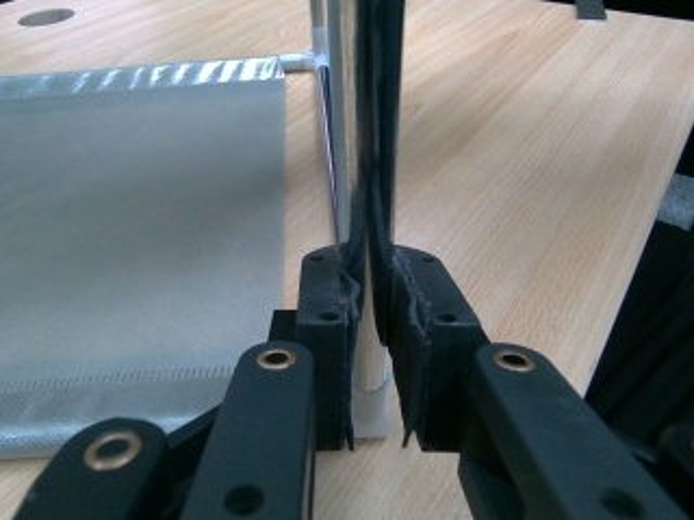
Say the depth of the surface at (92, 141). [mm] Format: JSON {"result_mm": 261}
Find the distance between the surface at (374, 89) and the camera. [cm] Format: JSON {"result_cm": 7.3}
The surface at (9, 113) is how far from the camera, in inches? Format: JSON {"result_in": 11.3}
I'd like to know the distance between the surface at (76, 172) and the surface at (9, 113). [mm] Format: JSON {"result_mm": 99}
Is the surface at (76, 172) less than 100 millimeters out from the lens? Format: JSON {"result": false}
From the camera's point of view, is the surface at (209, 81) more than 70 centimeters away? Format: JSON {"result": false}
